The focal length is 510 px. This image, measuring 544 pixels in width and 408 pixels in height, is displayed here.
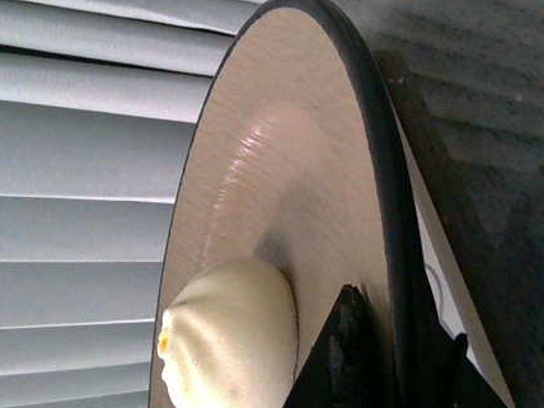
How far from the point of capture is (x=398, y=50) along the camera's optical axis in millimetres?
286

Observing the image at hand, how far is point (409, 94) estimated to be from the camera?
0.27m

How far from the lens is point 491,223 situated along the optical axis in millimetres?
199

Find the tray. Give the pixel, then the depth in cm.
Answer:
(454, 289), 20.2 cm

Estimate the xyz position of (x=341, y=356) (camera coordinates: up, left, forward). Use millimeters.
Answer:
(-23, -10, 75)

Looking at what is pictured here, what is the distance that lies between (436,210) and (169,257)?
14.0 centimetres

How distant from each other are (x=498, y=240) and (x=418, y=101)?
96 mm

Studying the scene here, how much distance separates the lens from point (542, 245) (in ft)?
0.56

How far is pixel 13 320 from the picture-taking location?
0.65 m

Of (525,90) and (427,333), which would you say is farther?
(525,90)

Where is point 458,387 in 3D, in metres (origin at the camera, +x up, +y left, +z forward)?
(-0.025, -0.026, 0.068)

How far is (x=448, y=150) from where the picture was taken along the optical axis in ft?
0.76

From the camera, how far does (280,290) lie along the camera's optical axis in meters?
0.17

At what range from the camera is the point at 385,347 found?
0.252 ft

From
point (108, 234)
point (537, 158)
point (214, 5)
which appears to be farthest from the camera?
point (108, 234)

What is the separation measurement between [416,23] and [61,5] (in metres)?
0.24

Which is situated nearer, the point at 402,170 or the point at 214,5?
the point at 402,170

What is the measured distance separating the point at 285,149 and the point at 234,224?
0.206 ft

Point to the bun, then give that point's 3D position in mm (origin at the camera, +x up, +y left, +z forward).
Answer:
(231, 350), at (-43, 11, 152)
